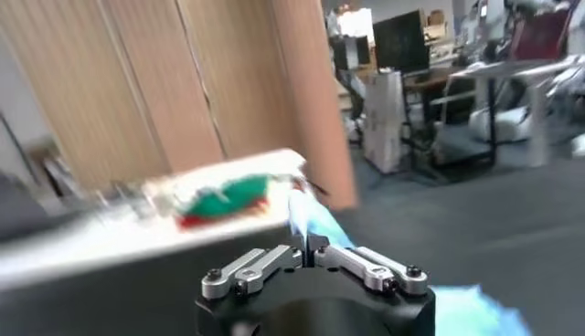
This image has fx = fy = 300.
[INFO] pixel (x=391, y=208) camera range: 0.484 m
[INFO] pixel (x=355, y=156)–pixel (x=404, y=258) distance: 2.321 m
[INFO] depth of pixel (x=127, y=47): 1.476 m
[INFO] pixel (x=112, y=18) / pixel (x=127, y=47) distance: 0.133 m
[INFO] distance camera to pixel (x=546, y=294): 0.300 m
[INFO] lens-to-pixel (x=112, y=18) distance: 1.424 m
